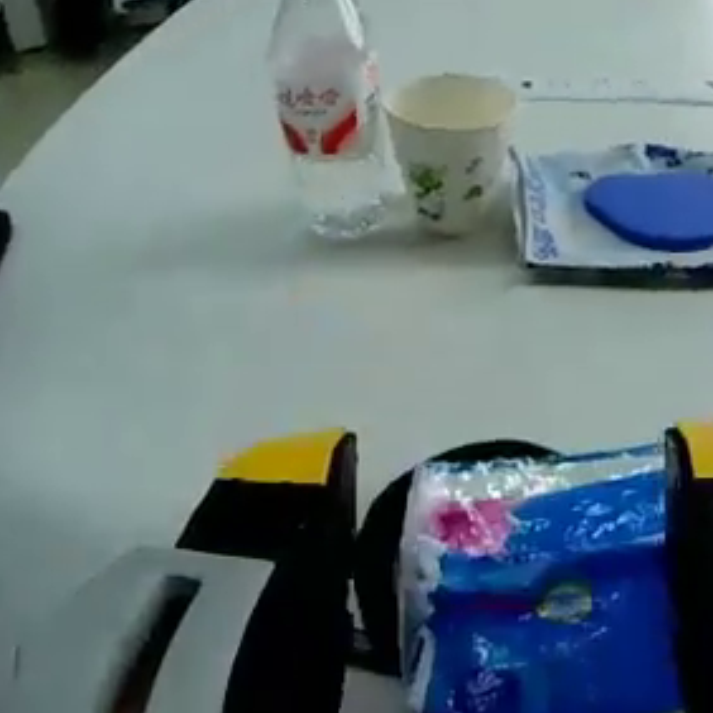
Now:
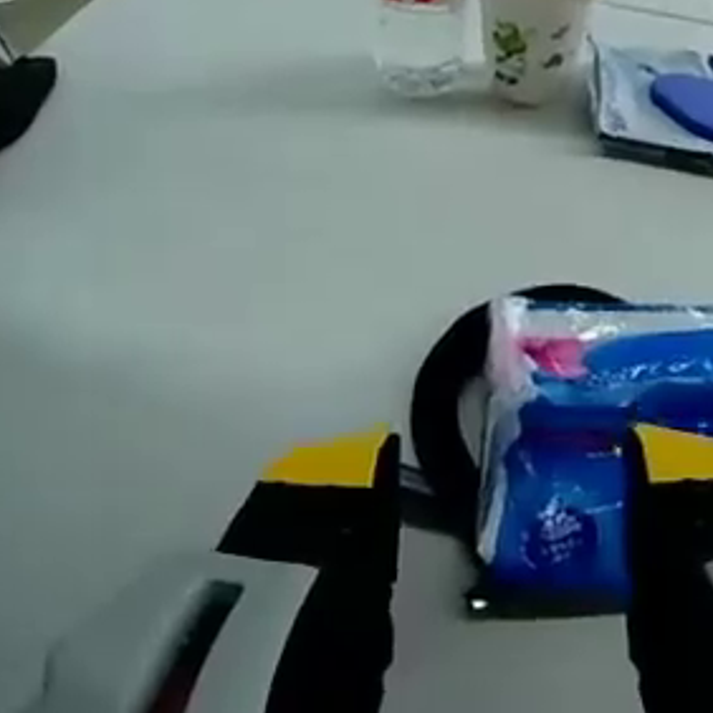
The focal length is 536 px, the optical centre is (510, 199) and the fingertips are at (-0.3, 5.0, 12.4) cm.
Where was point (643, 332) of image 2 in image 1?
[569, 486]
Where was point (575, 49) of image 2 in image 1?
[493, 175]
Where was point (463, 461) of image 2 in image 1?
[397, 619]
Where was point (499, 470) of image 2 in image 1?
[420, 639]
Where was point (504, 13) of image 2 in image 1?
[414, 154]
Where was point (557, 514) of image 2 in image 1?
[479, 672]
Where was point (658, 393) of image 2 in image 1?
[564, 565]
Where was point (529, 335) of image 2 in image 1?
[451, 501]
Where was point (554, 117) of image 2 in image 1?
[483, 246]
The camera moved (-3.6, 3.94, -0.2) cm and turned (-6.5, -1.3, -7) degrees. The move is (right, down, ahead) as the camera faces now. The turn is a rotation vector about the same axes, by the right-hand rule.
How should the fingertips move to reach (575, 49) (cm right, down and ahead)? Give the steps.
Same point in image 1: (493, 175)
Lens distortion: small
Corrected for the turn = (493, 175) rotated by (6.5, 1.3, 7) degrees = (512, 112)
Disparity in x = 512 − 575 = -63 px
Pixels from centre = 512 − 510 = 2 px
Depth = (focal length × move right − pixels from centre × move ahead) ÷ disparity = (536 × (-3.6) − 2 × (-0.2)) ÷ (-63) = (-1929.6 − (-0.4)) ÷ (-63) = -1929.2 ÷ (-63) = 30.6 cm
Right of the camera ≈ 3.8 cm
Down from the camera ≈ -8.9 cm
Offset = (right, down, depth) − fingertips = (3.8, -8.9, 30.6) − (-0.3, 5.0, 12.4) = (4.1, -13.9, 18.2) cm
Is that point where the fingertips would close? no
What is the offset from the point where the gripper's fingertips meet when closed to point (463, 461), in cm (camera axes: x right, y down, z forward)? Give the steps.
Same point in image 1: (397, 619)
Lens distortion: too large to triangulate
Depth by eye ≈ 16.0 cm
Right of the camera ≈ -1.5 cm
Down from the camera ≈ 8.6 cm
Offset = (right, down, depth) − fingertips = (-1.5, 8.6, 16.0) − (-0.3, 5.0, 12.4) = (-1.2, 3.6, 3.6) cm
Is that point where the fingertips would close? no
